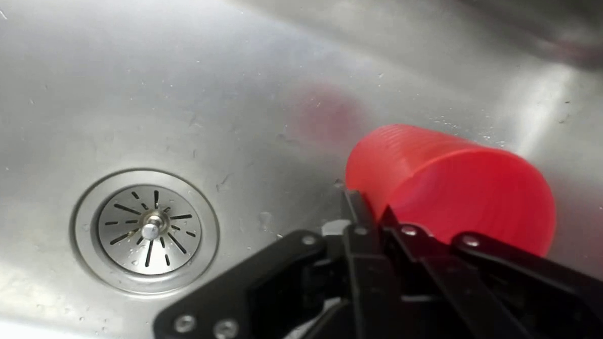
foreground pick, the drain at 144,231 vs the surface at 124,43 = surface at 124,43
